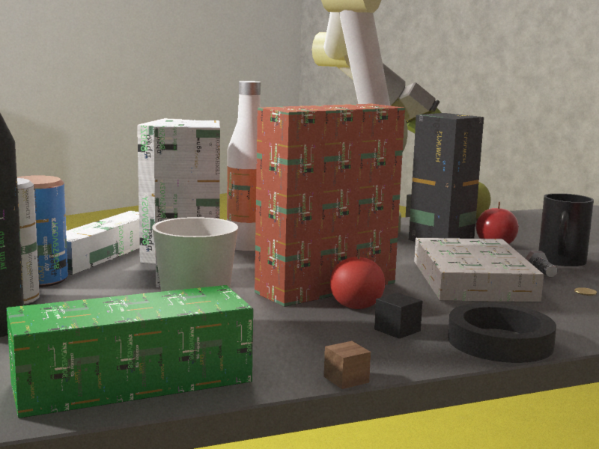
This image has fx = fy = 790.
<question>Which one is deeper in the image, the mug at pixel <566, 228> or the surface at <573, 106>?
a. the surface at <573, 106>
b. the mug at pixel <566, 228></question>
<answer>a</answer>
<question>The box at pixel <127, 348> is how far from the camera?
a. 0.21 metres
b. 0.30 metres
c. 0.43 metres
d. 0.63 metres</question>
<answer>d</answer>
<question>From where the camera is, is the surface at <334, 378> the more distant one compared to the bolt at pixel <541, 263>?
a. No
b. Yes</question>
<answer>a</answer>
